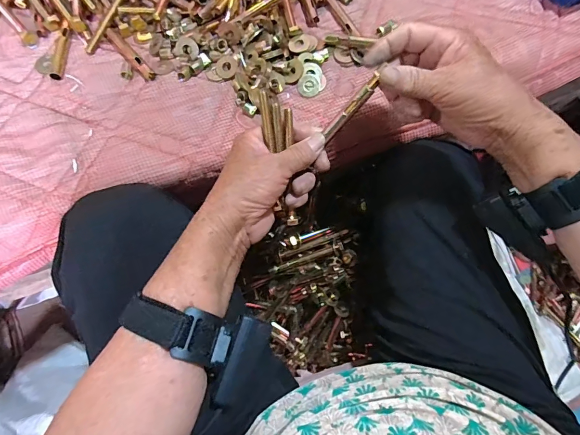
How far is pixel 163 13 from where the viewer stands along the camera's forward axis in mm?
416

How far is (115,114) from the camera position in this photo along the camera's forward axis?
15.21 inches

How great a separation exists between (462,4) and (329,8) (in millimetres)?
167

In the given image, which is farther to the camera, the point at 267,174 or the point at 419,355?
the point at 419,355

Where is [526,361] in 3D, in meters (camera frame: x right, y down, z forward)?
(0.230, 0.140, 0.355)

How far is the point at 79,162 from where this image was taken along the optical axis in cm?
36.1

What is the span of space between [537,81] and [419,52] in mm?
220

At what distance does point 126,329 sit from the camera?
0.258 m

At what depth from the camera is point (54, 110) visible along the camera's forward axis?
38.6 centimetres

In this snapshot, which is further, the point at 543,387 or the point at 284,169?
the point at 543,387

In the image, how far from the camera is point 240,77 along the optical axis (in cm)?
39.3

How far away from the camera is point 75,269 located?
0.992ft

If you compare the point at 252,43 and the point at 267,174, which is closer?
the point at 267,174

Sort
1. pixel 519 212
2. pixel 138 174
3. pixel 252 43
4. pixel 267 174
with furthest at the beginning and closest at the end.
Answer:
pixel 252 43 > pixel 138 174 > pixel 519 212 > pixel 267 174

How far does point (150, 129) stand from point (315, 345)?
1.338 ft

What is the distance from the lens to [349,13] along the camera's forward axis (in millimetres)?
444

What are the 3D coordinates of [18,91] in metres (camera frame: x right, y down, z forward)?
(-0.295, -0.137, 0.395)

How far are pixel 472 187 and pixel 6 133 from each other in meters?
0.503

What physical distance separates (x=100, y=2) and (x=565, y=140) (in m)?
0.496

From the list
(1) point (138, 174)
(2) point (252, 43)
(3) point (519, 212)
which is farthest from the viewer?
(2) point (252, 43)

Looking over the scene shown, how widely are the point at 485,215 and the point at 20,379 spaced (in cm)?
79.2

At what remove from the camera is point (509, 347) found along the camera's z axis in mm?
353

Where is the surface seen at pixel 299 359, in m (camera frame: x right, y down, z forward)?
(0.015, 0.228, 0.586)
